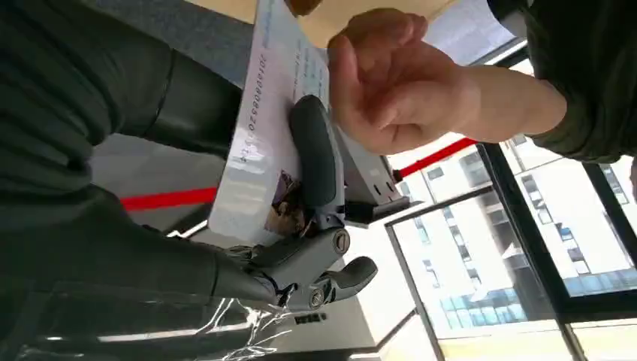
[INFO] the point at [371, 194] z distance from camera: 120cm.
